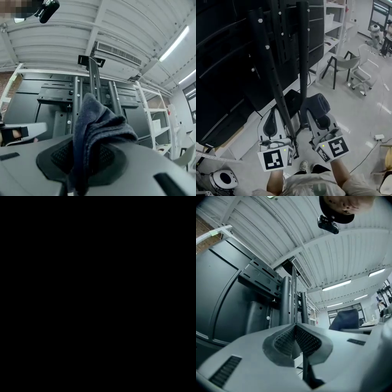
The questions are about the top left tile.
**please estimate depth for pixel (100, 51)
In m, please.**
1.296 m

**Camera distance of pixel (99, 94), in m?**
0.421 m

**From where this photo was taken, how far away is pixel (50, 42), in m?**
1.093 m

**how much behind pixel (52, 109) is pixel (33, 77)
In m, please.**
0.065 m

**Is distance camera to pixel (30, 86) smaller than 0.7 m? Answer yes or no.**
Yes

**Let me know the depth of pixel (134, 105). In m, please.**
0.493 m

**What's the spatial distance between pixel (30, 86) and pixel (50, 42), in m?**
1.471 m

